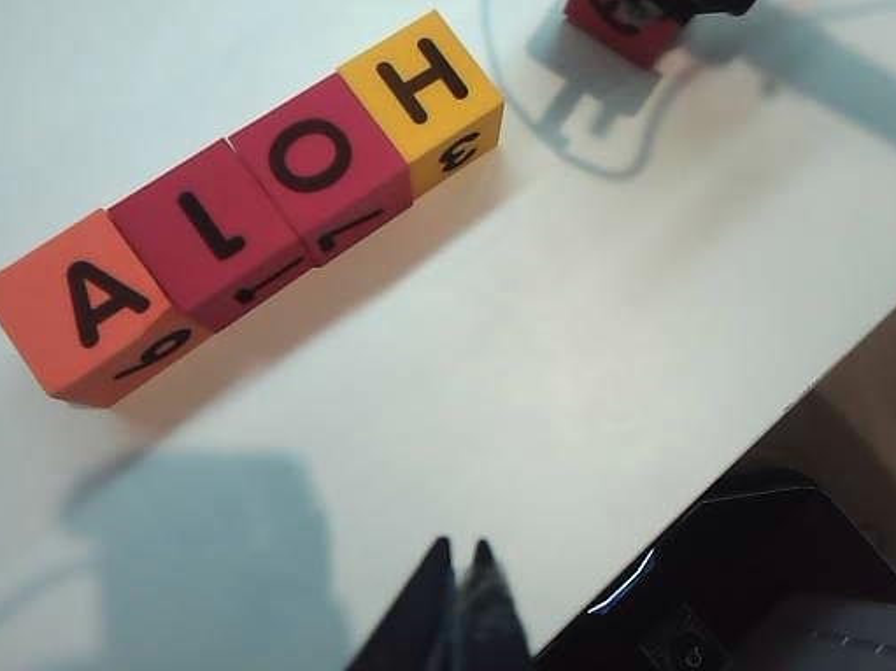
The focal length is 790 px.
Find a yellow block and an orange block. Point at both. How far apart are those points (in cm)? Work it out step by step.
Yellow block: pixel (419, 83), depth: about 30.7 cm
Orange block: pixel (79, 307), depth: about 28.4 cm
Gap in the image plane: about 14.4 cm
Depth gap = 30.7 - 28.4 = 2.3 cm
Total distance = sqrt(gap in the image plane^2 + depth gap^2) = sqrt(14.4^2 + 2.3^2) = 14.6 cm
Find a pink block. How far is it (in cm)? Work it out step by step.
Position in the image: (204, 228)
Edge pixels: (155, 277), (268, 197)
Size in the image = sqrt((268 - 155)^2 + (277 - 197)^2) = 138 px
Actual size: about 4.7 cm
Depth = focal length * actual size / size in the image = 790 * 4.7 / 138 = 26.9 cm
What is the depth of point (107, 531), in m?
0.32
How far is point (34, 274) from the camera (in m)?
0.29
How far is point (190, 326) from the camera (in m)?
0.31
